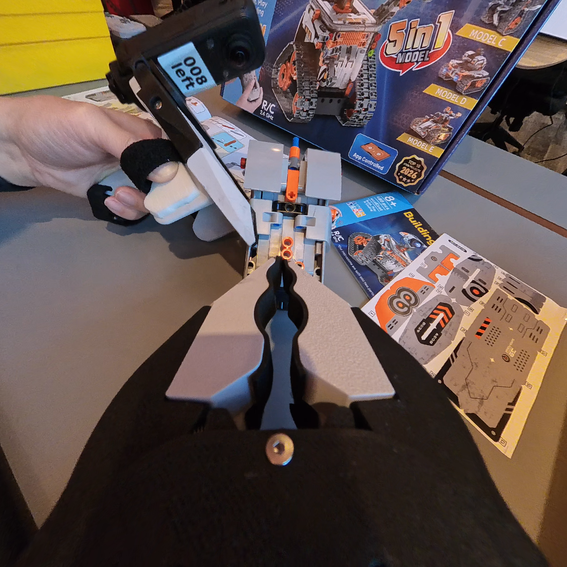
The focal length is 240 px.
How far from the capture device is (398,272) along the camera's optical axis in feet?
0.758

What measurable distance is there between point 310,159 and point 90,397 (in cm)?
21.2

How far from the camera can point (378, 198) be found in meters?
0.287

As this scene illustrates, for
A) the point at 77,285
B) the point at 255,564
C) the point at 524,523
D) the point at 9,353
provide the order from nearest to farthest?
1. the point at 255,564
2. the point at 524,523
3. the point at 9,353
4. the point at 77,285

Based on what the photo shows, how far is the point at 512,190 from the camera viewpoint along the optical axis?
33.9 centimetres

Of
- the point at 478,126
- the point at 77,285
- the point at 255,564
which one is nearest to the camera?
the point at 255,564

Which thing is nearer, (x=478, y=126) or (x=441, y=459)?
(x=441, y=459)

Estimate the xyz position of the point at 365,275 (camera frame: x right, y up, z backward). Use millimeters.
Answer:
(77, 7, -224)

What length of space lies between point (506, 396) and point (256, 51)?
325 mm

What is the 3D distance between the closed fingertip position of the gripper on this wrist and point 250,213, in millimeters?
38

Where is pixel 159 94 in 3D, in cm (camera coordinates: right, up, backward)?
(-7.4, 11.4, -14.3)

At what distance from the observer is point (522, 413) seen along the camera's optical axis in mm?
171

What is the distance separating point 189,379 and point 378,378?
5.5 cm

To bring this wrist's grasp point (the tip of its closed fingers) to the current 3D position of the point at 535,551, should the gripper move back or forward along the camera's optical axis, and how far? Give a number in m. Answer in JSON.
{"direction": "back", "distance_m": 0.112}

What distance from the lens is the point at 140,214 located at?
20.9cm

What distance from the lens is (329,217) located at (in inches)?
6.50

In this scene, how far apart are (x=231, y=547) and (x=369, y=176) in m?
0.362

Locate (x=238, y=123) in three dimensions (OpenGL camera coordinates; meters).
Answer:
(-0.069, 0.247, -0.367)

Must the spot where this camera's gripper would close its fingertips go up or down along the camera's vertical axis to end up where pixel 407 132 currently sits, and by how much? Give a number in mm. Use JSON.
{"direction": "up", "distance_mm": 147}

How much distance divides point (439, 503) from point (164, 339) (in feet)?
0.579

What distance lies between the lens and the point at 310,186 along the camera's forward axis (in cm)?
15.9

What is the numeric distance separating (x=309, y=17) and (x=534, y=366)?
40.7 cm

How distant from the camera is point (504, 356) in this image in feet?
0.638

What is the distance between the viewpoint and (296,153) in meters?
0.169

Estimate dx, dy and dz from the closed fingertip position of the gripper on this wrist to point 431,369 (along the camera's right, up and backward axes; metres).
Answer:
(0.115, -0.079, -0.028)

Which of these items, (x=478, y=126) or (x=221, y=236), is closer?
(x=221, y=236)

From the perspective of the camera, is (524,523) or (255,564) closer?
(255,564)
